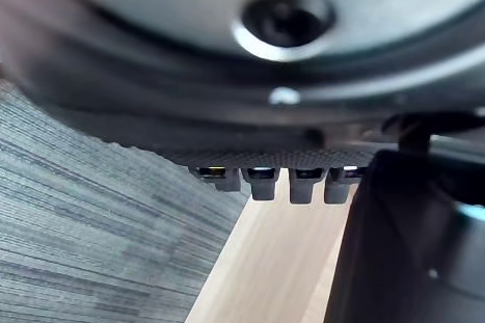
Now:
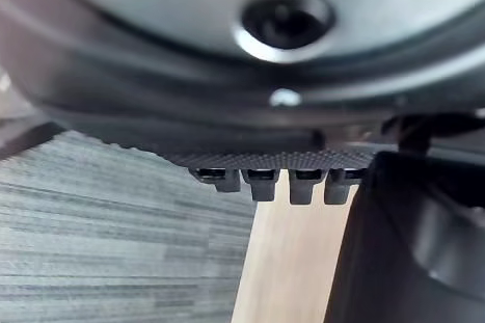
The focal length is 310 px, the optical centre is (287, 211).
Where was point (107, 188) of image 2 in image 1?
[83, 162]
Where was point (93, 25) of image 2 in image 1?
moved
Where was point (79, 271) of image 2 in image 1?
[19, 247]
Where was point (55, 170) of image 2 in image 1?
[30, 126]
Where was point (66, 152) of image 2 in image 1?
hidden
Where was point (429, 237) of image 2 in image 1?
moved
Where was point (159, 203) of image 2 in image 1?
[135, 193]
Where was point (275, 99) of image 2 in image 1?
moved
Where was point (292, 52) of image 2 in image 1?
moved
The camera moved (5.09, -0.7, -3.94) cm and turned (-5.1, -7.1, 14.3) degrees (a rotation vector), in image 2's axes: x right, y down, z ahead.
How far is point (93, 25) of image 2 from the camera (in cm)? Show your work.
Same point in image 1: it moved, so can't triangulate
Estimated depth ≈ 4.5 cm
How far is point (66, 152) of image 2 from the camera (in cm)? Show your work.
Same point in image 1: hidden, so can't triangulate
Estimated depth ≈ 52.4 cm
